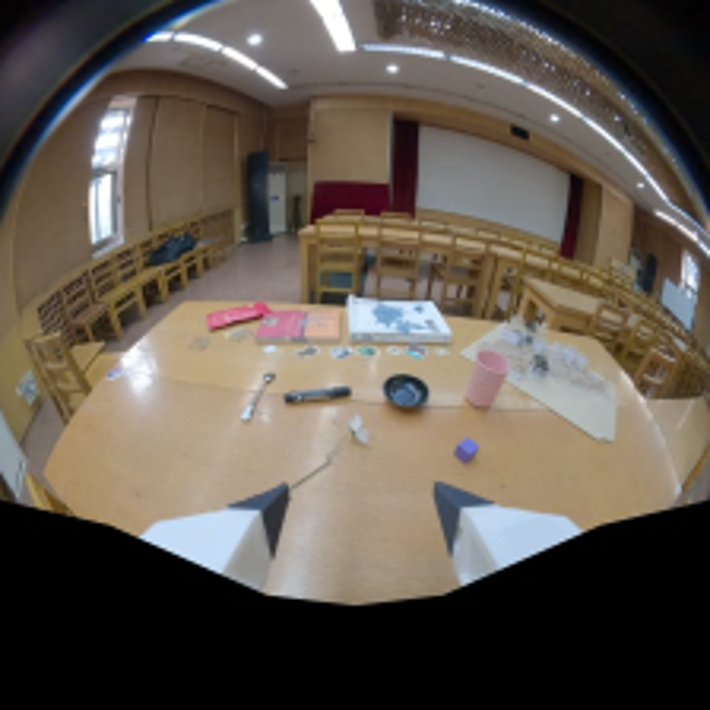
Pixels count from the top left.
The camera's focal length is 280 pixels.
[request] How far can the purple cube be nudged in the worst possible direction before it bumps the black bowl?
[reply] 0.12 m
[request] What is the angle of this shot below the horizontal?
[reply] 35°
